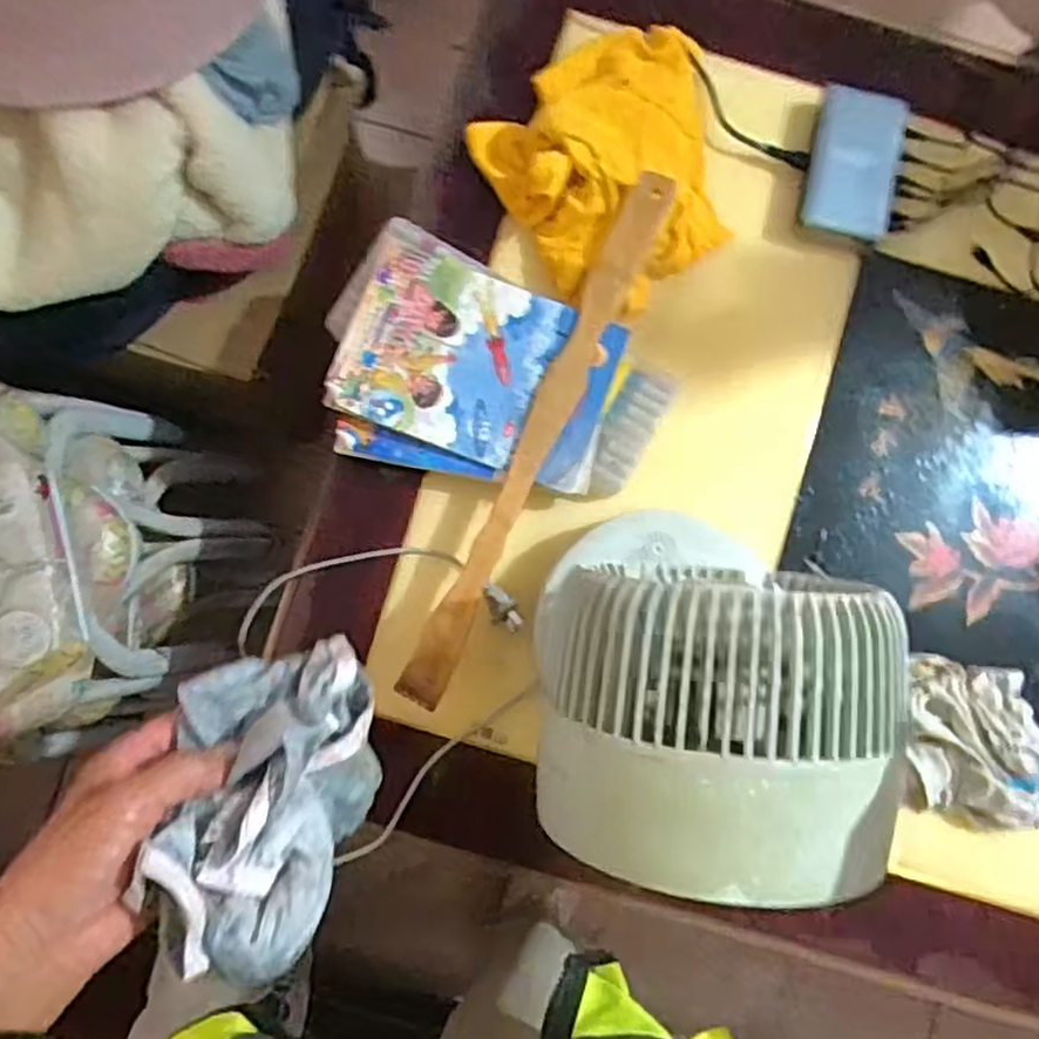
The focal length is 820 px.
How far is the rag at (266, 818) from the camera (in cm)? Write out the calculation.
Endpoints: (337, 635), (248, 991)
True span ≈ 17.5 cm
Span in pixels = √((337 − 248)² + (991 − 635)²) = 367 px
Distance = focal length × true span ÷ span in pixels = 820 × 17.5 ÷ 367 = 39.1 cm
